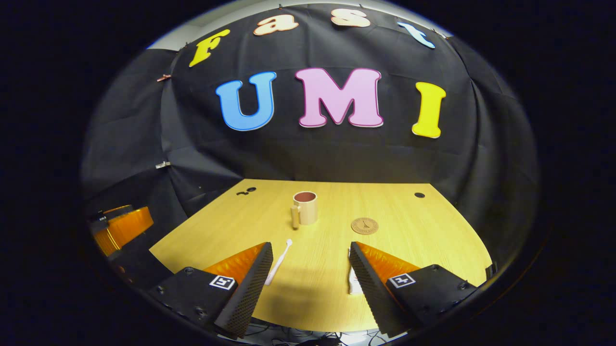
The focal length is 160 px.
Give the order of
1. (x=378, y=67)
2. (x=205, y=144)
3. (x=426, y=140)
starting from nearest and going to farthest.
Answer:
(x=378, y=67) → (x=426, y=140) → (x=205, y=144)

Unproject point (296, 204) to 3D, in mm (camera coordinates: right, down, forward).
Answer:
(-40, 99, 477)

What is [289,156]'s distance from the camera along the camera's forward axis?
0.77 m

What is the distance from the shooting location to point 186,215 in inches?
28.87

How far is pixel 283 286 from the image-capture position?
0.27 meters

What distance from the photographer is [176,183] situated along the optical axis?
659 millimetres

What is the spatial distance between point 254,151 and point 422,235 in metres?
0.86

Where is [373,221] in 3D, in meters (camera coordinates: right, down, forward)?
(0.224, 0.174, 0.479)

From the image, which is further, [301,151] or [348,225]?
[301,151]

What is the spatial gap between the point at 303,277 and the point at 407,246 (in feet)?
1.01

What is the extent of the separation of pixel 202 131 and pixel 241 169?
1.239 ft

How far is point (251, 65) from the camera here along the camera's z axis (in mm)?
540

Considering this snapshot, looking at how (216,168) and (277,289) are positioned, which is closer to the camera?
(277,289)

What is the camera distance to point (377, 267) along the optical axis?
0.09m

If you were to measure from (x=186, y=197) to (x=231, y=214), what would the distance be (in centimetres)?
44.0

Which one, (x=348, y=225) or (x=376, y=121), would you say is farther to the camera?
(x=376, y=121)

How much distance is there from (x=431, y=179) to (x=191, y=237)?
46.51 inches

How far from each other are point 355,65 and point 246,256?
30.58 inches

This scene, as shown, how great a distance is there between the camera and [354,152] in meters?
0.70

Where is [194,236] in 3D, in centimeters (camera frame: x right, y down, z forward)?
(-41.6, 24.7, 40.8)

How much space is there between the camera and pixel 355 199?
25.00 inches

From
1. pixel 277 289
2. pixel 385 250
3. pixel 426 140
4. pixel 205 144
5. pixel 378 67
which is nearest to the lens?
pixel 277 289

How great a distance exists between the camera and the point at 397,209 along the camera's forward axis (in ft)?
1.74
